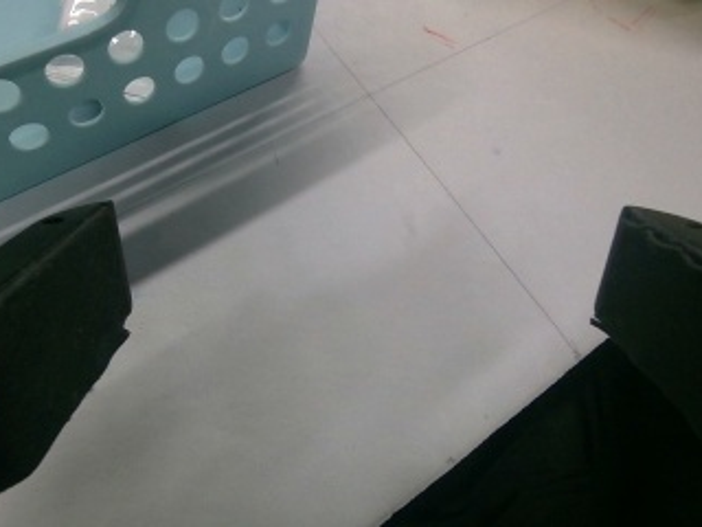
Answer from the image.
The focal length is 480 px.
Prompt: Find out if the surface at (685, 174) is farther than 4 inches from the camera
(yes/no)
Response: Yes

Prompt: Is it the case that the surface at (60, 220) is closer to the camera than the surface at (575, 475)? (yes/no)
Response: Yes

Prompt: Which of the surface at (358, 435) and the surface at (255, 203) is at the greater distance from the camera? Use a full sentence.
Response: Measured from the camera, the farther of the surface at (358, 435) and the surface at (255, 203) is the surface at (255, 203).

